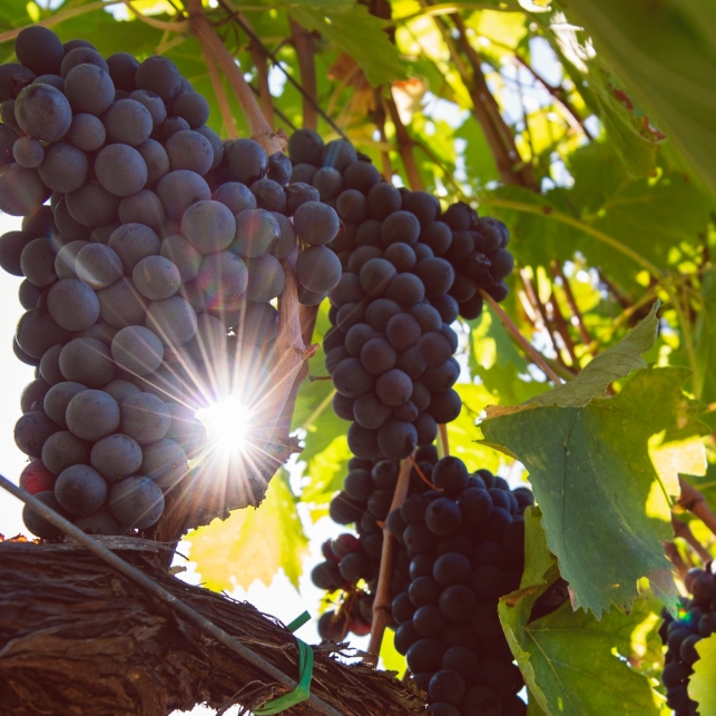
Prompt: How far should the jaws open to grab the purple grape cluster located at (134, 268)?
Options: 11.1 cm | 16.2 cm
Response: 11.1 cm

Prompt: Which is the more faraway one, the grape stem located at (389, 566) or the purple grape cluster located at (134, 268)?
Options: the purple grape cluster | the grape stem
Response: the grape stem

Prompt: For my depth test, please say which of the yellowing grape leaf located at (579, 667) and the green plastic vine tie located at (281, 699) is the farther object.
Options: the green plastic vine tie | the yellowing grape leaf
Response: the yellowing grape leaf

